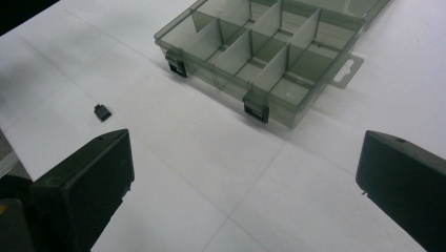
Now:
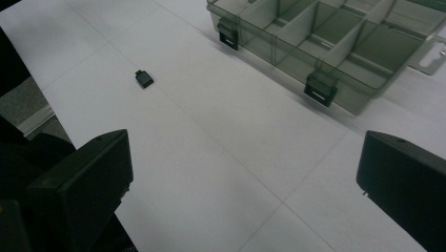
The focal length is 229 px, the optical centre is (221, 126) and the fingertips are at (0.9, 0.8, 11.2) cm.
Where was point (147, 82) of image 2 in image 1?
[105, 116]
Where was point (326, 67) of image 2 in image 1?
[256, 90]
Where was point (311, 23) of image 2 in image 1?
[250, 48]
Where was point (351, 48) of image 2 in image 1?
[285, 68]
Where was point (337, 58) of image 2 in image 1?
[270, 78]
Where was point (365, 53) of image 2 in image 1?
[298, 70]
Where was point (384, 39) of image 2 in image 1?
[310, 58]
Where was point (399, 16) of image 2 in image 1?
[325, 35]
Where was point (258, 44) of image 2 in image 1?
[202, 72]
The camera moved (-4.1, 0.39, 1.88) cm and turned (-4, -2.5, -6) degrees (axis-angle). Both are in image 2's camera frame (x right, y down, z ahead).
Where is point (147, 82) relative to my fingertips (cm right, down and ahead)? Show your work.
Match in image 1: (105, 116)
Lens distortion: small
Corrected for the turn = (105, 116) rotated by (4, 2.5, 6) degrees = (119, 89)
Parallax in x = 119 - 147 = -28 px
Pixels from centre = 119 - 221 = -102 px
Depth = (focal length * move right - pixels from centre * move ahead) / parallax = (229 * (-4.1) - (-102) * 1.88) / (-28) = (-938.9 - (-191.76)) / (-28) = -747.14 / (-28) = 26.7 cm
Right of the camera = (x - centre x) * depth / focal length = (147 - 221) * 26.7 / 229 = -8.6 cm
Down from the camera = (y - centre y) * depth / focal length = (82 - 126) * 26.7 / 229 = -5.1 cm
Offset = (right, down, depth) - fingertips = (-8.6, -5.1, 26.7) - (0.9, 0.8, 11.2) = (-9.5, -5.9, 15.5) cm
If I closed now, would that point be between the fingertips? no
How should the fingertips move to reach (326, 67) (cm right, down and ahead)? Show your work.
Match in image 1: (256, 90)
Lens distortion: small
Corrected for the turn = (256, 90) rotated by (4, 2.5, 6) degrees = (271, 78)
Parallax in x = 271 - 326 = -55 px
Pixels from centre = 271 - 221 = 50 px
Depth = (focal length * move right - pixels from centre * move ahead) / parallax = (229 * (-4.1) - 50 * 1.88) / (-55) = (-938.9 - 94) / (-55) = -1032.9 / (-55) = 18.8 cm
Right of the camera = (x - centre x) * depth / focal length = (326 - 221) * 18.8 / 229 = 8.6 cm
Down from the camera = (y - centre y) * depth / focal length = (67 - 126) * 18.8 / 229 = -4.8 cm
Offset = (right, down, depth) - fingertips = (8.6, -4.8, 18.8) - (0.9, 0.8, 11.2) = (7.7, -5.6, 7.6) cm
If I closed now, would that point be between the fingertips? no
